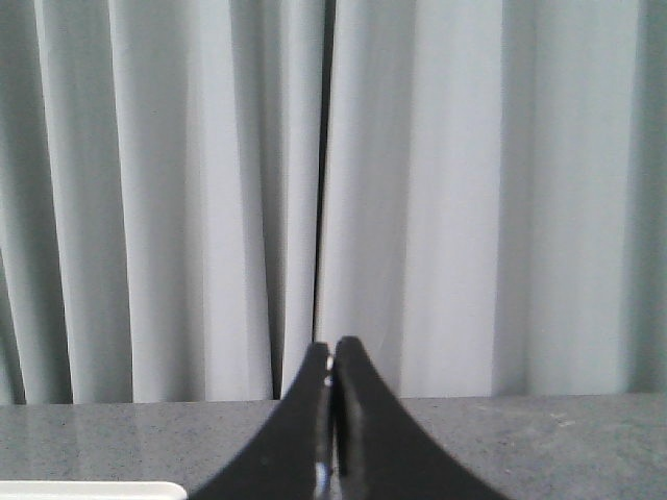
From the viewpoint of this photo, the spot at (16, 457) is 55.9 cm away.
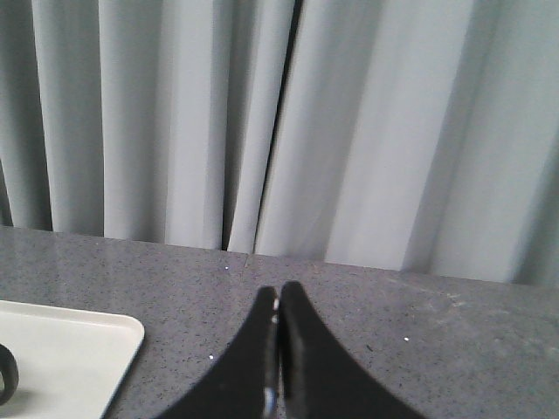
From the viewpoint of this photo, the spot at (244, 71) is 61.0 cm away.
